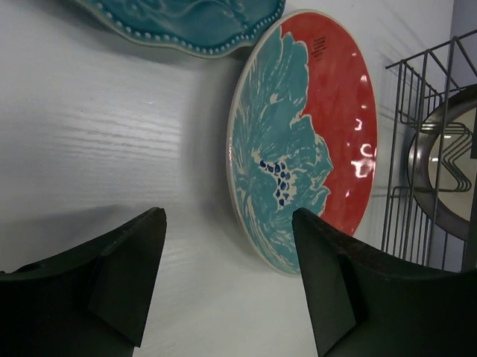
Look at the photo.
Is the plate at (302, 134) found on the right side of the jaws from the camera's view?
yes
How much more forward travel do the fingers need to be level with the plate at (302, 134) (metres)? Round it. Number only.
0.11
